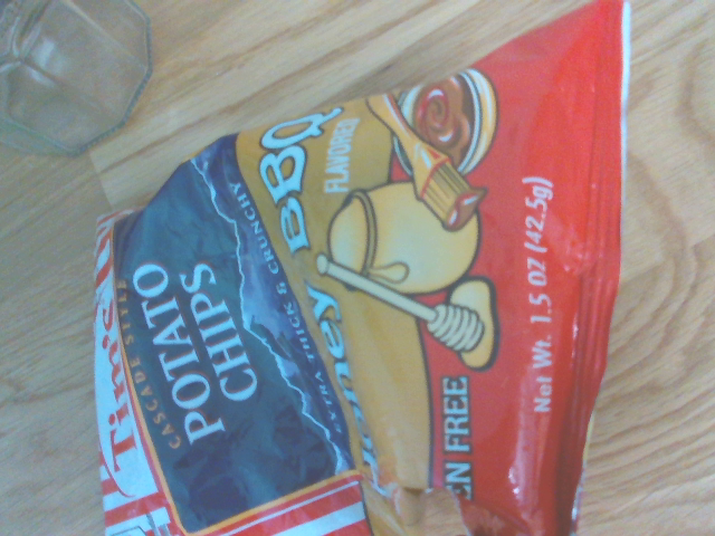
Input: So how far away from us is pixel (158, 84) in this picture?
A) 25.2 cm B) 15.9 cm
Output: A) 25.2 cm
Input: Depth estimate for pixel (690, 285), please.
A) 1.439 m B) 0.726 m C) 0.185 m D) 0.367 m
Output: C) 0.185 m
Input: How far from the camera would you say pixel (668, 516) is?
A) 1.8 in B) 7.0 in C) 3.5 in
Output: B) 7.0 in
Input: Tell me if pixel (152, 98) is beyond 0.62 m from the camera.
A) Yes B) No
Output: B) No
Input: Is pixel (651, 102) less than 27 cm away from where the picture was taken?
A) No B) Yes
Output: B) Yes
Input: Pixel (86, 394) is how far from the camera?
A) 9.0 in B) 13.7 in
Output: A) 9.0 in
